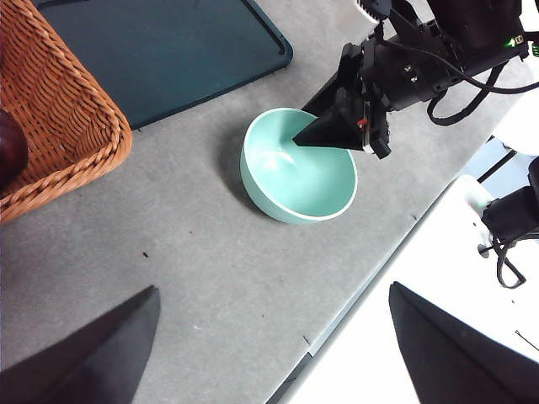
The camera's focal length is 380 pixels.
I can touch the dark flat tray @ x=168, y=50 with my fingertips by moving 11.6 centimetres to the left, 7.9 centimetres up and 33.9 centimetres forward.
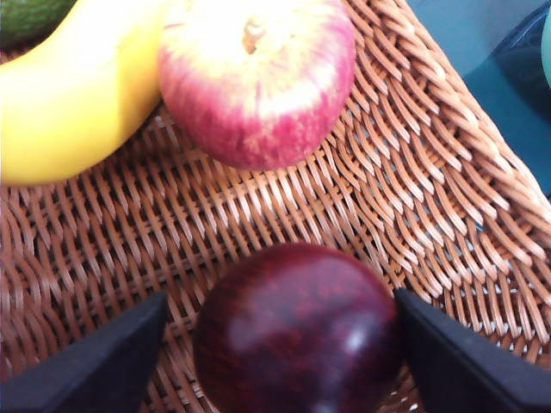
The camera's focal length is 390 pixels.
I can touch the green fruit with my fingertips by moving 9.7 centimetres to the left, 8.8 centimetres up and 5.8 centimetres forward.
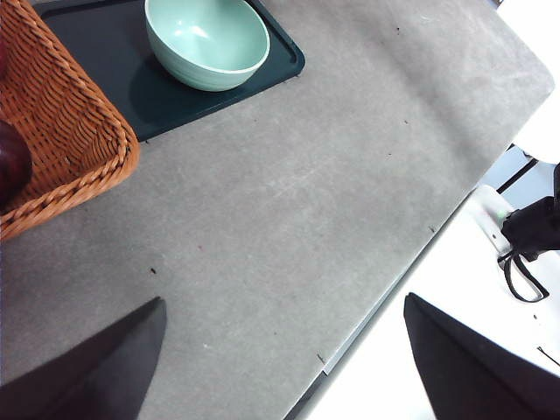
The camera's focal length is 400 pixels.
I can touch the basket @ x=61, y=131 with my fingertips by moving 17.6 centimetres to the left, 2.0 centimetres up and 20.7 centimetres forward.
